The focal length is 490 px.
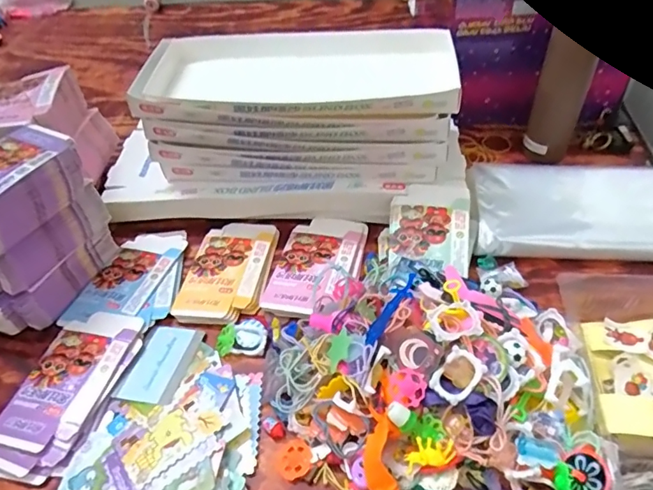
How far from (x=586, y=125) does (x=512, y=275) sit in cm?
31.5

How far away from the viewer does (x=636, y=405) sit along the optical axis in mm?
403

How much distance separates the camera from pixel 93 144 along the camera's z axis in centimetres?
65.5

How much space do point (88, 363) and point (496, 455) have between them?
0.382 m

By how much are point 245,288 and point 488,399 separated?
279 mm

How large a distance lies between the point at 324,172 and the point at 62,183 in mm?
279

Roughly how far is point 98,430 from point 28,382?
3.66 inches

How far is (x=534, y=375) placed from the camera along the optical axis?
0.400 metres

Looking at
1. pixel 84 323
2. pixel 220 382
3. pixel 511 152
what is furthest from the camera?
pixel 511 152

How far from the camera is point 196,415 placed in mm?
446

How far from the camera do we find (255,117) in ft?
1.738

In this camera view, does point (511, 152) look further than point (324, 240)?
Yes

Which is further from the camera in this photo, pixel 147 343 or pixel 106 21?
pixel 106 21

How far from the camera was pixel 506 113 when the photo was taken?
2.382 feet

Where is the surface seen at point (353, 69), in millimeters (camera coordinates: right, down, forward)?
(34, -221, 621)

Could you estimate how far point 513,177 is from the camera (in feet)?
2.053

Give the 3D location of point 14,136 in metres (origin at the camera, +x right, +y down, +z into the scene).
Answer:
(-0.328, -0.114, 0.520)

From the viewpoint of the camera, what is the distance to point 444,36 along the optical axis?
57.3 centimetres

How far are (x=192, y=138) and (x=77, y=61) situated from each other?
61.9cm

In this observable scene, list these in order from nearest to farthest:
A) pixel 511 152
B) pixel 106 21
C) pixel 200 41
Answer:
pixel 200 41
pixel 511 152
pixel 106 21

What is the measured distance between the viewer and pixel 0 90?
60.3 centimetres

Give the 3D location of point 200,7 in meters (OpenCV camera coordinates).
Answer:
(-0.290, -0.545, 1.136)
